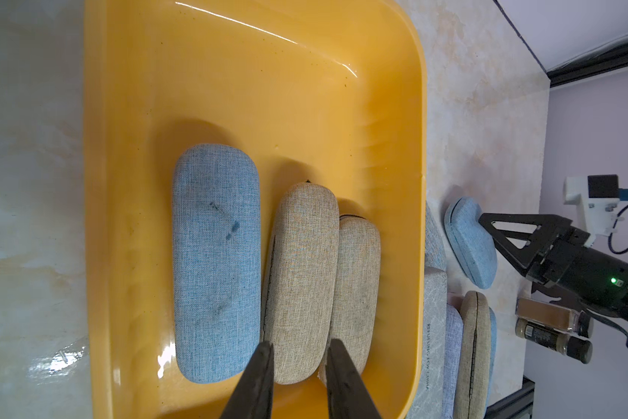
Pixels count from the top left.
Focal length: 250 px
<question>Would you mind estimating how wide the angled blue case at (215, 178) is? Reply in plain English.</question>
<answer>In reality, the angled blue case at (215, 178) is 56 mm wide.</answer>
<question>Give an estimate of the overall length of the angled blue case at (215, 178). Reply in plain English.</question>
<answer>At its longest, the angled blue case at (215, 178) measures roughly 152 mm.</answer>
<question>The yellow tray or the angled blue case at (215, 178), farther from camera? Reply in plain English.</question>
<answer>Comparing the yellow tray with the angled blue case at (215, 178), the object at greater depth is the yellow tray.</answer>
